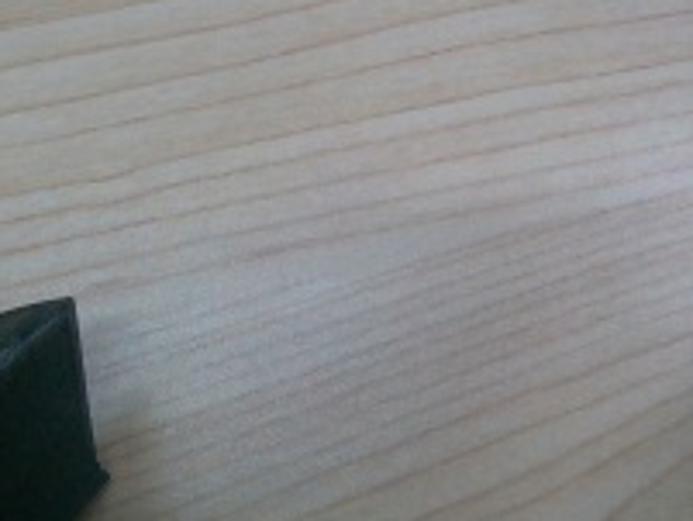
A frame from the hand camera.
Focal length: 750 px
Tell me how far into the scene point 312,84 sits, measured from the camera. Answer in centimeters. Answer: 12.7 cm.
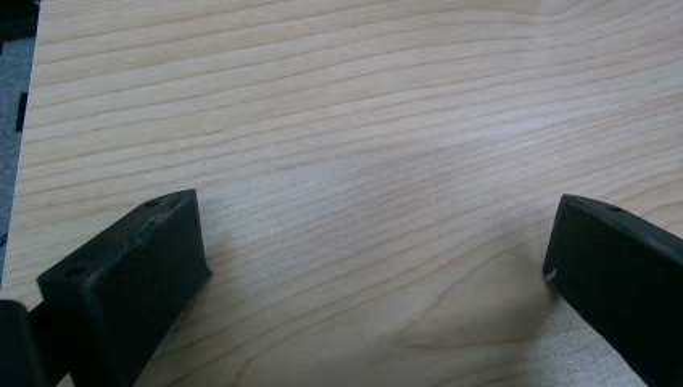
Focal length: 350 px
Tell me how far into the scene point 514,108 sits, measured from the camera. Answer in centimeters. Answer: 12.1 cm.
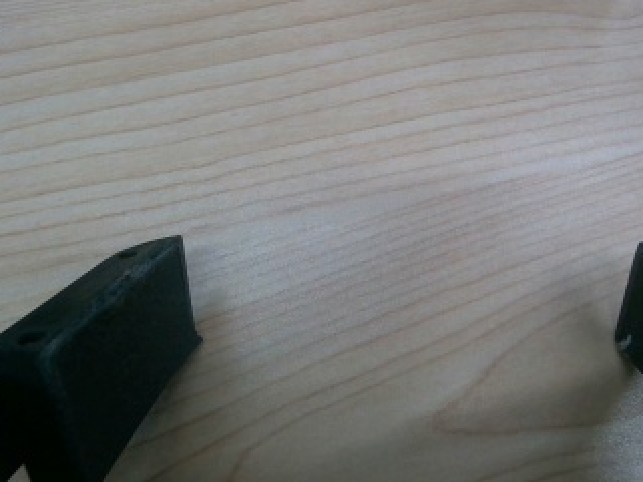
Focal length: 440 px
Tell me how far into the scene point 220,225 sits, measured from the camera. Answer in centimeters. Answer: 11.2 cm.
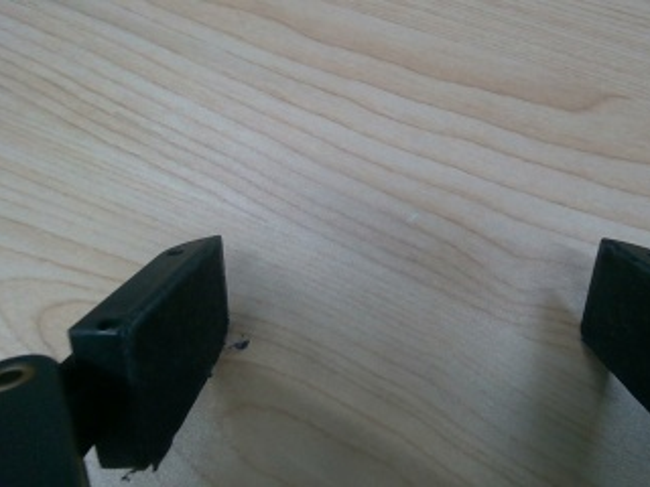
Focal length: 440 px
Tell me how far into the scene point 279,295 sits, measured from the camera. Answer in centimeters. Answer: 10.5 cm.
